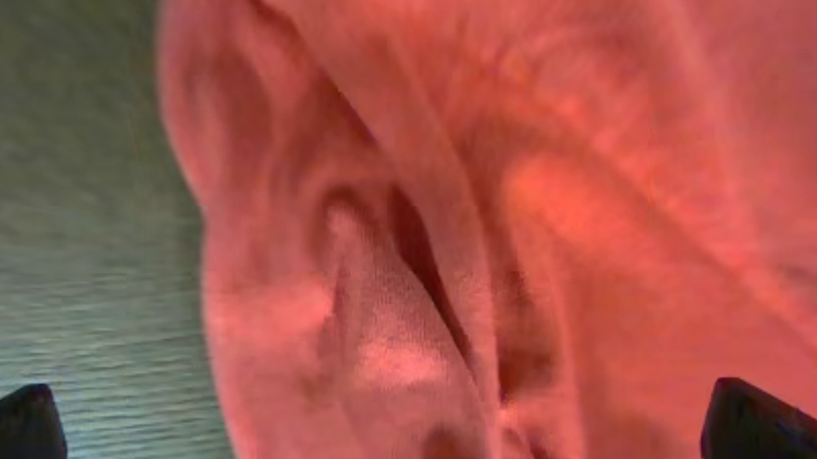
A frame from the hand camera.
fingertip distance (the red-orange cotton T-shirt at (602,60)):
9.4cm
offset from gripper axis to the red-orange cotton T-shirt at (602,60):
right: 4.8cm; up: 3.2cm
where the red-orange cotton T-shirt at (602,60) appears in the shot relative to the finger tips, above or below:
above
